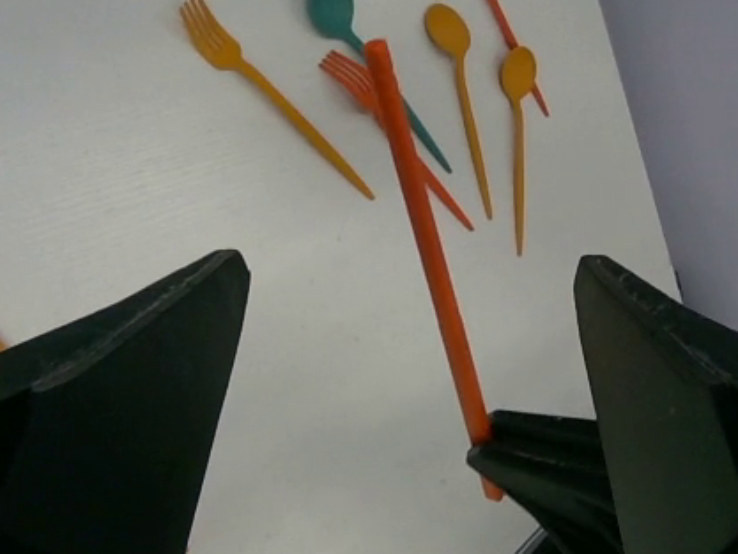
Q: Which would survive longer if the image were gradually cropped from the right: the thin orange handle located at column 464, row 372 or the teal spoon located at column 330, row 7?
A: the teal spoon
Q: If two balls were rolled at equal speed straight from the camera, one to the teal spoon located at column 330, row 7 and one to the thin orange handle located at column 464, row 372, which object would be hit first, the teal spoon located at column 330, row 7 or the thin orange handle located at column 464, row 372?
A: the thin orange handle
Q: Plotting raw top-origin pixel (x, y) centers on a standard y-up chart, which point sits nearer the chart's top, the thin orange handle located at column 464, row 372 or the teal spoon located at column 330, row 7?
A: the thin orange handle
